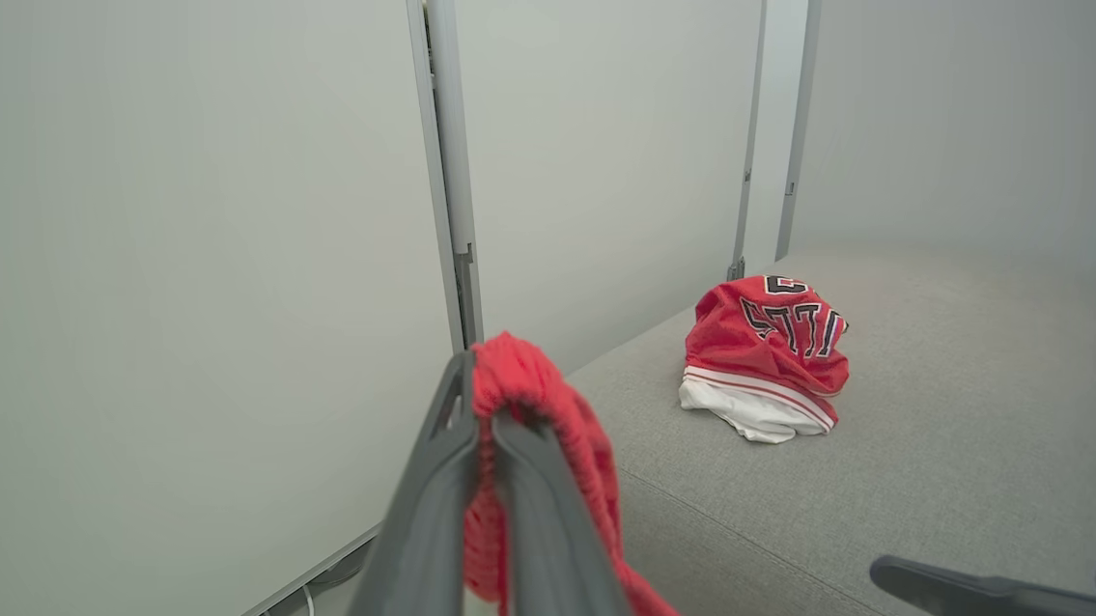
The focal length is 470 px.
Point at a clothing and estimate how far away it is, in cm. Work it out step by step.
Pixel: (765, 375)
Edge pixels: (755, 441), (778, 276)
Span in the image = √((778 − 755)² + (441 − 276)²) = 167 px
True span ≈ 18.3 cm
Depth = focal length × true span ÷ span in the image = 470 × 18.3 ÷ 167 = 51.5 cm
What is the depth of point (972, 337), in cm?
61.2
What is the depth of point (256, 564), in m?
0.664
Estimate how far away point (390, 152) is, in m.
0.657
